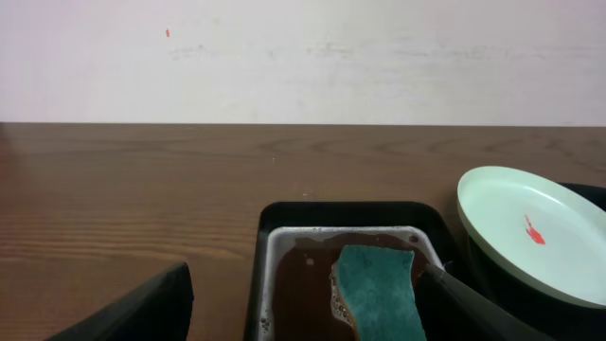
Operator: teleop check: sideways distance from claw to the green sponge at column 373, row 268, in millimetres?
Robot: Roughly 61 mm to the right for the green sponge.
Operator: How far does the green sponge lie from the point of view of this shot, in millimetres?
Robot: Depth: 271 mm.
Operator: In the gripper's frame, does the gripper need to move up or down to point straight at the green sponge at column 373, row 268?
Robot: For pointing at the green sponge at column 373, row 268, the required vertical shift in the gripper frame is down.
